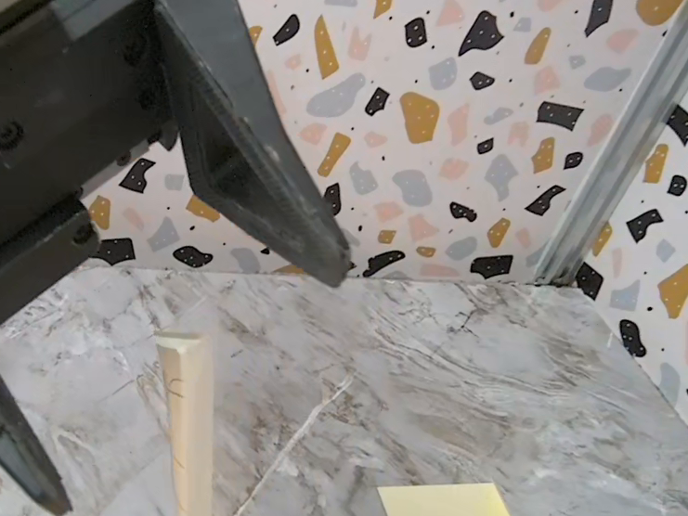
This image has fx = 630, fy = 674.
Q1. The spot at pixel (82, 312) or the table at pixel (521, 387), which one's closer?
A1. spot at pixel (82, 312)

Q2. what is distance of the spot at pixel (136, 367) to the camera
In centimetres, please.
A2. 55.6

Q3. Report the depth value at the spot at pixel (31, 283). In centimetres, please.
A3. 18.0

